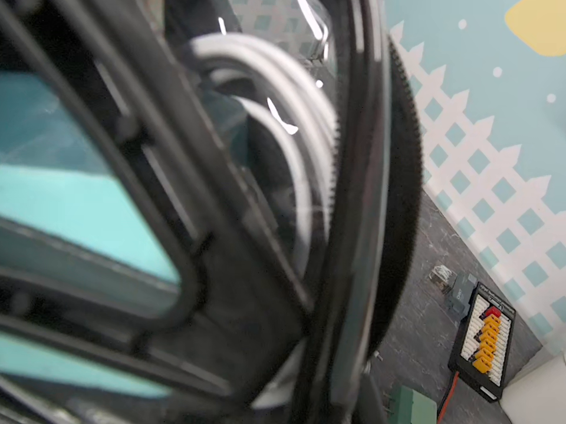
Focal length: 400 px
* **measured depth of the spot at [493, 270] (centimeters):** 63.6
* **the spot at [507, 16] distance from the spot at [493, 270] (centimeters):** 37.9
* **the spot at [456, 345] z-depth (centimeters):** 49.7
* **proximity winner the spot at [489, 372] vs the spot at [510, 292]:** spot at [489, 372]
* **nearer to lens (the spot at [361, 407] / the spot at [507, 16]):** spot at [361, 407]
